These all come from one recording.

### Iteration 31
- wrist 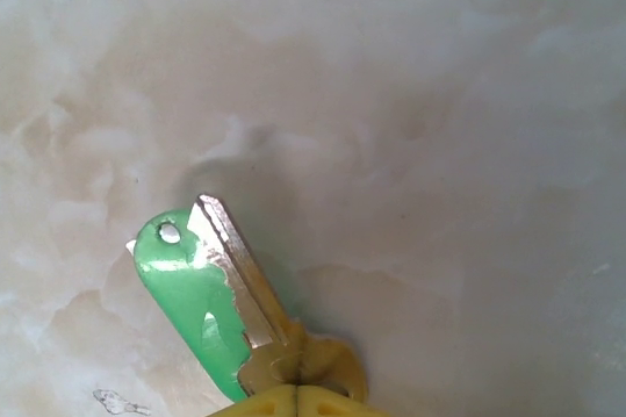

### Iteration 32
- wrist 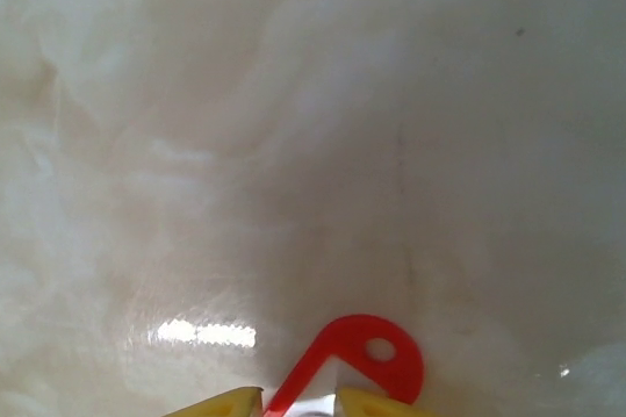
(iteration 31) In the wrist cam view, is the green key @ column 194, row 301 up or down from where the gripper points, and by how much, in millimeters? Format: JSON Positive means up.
{"up_mm": 23}

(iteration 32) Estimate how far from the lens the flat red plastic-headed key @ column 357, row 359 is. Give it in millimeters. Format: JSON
{"result_mm": 91}

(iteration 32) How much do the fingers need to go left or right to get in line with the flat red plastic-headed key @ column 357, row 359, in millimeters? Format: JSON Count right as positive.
{"right_mm": 11}

